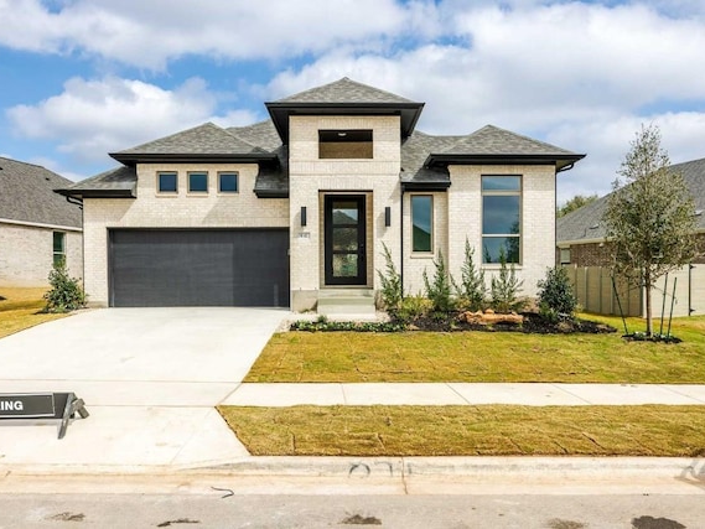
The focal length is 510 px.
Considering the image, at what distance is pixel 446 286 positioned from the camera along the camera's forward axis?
1477cm

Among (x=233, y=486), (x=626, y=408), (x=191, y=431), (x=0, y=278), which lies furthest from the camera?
(x=0, y=278)

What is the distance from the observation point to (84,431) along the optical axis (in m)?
5.92

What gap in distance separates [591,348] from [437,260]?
587cm

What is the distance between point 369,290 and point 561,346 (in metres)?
6.13

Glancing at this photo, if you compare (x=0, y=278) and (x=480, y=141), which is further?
(x=0, y=278)

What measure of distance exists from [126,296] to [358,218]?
26.9ft

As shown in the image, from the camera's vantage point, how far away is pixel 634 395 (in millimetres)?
7930

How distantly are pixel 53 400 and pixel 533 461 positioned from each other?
545cm

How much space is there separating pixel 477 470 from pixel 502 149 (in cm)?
1293

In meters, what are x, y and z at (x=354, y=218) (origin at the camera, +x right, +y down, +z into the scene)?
(0.08, -1.57, 17.36)

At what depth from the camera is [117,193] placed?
53.2ft

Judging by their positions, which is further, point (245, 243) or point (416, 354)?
point (245, 243)

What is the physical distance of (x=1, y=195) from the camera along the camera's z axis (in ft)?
90.7

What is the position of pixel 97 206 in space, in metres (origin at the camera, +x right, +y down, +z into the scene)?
(-8.36, -1.91, 16.44)

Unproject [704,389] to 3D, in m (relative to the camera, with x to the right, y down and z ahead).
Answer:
(5.81, 2.07, 8.48)

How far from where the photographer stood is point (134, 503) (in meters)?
4.36

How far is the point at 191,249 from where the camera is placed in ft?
55.1

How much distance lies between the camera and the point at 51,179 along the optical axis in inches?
1339

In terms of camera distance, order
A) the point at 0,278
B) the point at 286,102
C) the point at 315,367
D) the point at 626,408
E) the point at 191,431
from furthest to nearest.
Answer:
1. the point at 0,278
2. the point at 286,102
3. the point at 315,367
4. the point at 626,408
5. the point at 191,431

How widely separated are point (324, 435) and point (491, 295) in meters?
11.1

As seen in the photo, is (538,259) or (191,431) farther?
(538,259)

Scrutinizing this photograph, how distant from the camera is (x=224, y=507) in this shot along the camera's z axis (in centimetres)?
430
